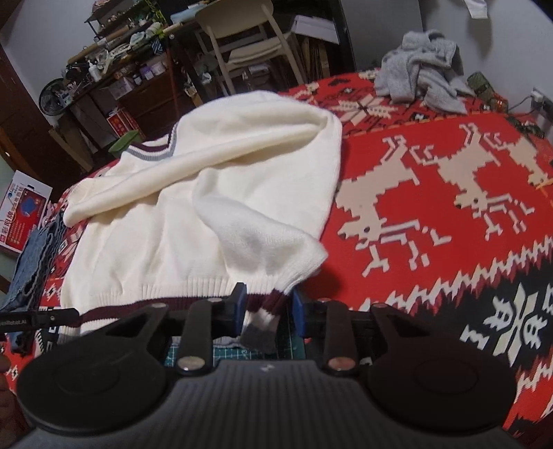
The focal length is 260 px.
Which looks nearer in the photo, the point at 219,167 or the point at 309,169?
the point at 309,169

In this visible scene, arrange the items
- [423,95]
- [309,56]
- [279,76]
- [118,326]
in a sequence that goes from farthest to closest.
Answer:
1. [279,76]
2. [309,56]
3. [423,95]
4. [118,326]

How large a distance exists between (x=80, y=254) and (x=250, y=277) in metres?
0.29

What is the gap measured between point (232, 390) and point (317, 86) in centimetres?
47.3

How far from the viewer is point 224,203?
0.21 meters

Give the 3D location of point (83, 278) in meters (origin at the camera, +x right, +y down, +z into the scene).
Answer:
(-0.247, 0.071, 0.278)

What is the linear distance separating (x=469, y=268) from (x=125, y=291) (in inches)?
12.57

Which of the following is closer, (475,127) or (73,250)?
(475,127)

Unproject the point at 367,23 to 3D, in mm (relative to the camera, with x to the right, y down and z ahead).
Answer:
(562, -1123, 1018)

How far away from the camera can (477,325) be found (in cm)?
12.1

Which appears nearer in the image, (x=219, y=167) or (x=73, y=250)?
(x=219, y=167)

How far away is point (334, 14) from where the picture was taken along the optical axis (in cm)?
104.5

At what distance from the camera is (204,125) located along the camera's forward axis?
0.32 m

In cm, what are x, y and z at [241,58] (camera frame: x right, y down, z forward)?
(-11.9, -80.3, 104.5)

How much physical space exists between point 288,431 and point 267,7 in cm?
121.1

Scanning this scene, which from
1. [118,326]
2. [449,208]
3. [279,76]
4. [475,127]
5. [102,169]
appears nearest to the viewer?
[118,326]

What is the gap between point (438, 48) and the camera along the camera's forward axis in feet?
0.84

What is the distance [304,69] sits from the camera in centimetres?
129.3

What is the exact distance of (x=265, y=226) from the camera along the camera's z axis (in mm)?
166

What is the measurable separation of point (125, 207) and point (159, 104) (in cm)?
157.0

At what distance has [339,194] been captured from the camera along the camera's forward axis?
238mm

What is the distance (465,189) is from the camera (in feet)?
0.61

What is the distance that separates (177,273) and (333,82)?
40.3 centimetres
